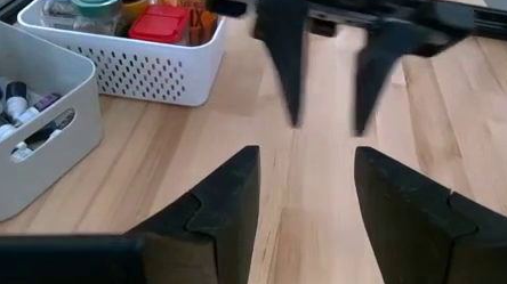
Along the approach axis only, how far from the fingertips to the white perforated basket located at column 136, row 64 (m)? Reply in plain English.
The along-axis distance from the fingertips to the white perforated basket located at column 136, row 64 works out to 0.257 m.
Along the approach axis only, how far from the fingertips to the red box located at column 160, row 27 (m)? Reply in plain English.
The along-axis distance from the fingertips to the red box located at column 160, row 27 works out to 0.271 m.
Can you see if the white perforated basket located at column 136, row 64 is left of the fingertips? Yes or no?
yes
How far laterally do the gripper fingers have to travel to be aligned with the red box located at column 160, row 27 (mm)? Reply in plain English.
For the fingers to line up with the red box located at column 160, row 27, the hand should shift 125 mm to the left.
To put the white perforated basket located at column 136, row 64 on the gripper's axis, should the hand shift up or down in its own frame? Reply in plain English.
To aim directly at the white perforated basket located at column 136, row 64, the end effector must shift, in its own frame, down.
